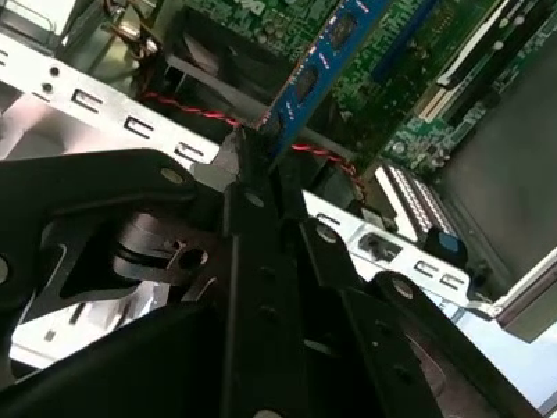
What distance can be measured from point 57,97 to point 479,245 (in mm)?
256

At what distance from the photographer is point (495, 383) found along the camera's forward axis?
0.11m

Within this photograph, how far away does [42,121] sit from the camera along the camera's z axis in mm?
376

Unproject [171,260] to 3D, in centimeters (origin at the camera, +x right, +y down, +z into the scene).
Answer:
(-2.2, 1.1, 11.2)

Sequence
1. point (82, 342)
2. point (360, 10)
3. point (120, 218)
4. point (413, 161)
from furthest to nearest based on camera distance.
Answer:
point (82, 342)
point (413, 161)
point (360, 10)
point (120, 218)

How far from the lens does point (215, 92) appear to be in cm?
21.9

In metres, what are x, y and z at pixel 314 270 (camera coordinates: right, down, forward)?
(0.007, 0.013, 0.116)

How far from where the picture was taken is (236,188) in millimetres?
128

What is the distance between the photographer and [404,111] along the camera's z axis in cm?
31.1

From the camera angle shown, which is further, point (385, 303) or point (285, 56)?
point (285, 56)

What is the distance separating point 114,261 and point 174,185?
0.066 feet

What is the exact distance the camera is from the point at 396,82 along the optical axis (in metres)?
0.33

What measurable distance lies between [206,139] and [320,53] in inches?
2.92

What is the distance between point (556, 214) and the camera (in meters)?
0.30

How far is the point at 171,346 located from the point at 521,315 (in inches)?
9.31

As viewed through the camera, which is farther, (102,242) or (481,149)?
(481,149)

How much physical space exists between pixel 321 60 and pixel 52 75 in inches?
4.17

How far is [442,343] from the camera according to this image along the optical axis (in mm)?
113

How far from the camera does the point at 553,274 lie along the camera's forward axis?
0.27 m

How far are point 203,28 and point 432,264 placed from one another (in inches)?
6.25

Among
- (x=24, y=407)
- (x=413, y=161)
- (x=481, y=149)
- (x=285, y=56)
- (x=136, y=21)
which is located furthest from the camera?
(x=413, y=161)

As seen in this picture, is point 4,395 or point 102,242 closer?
point 4,395

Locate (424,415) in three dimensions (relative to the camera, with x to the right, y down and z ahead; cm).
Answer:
(2.1, 3.0, 8.3)
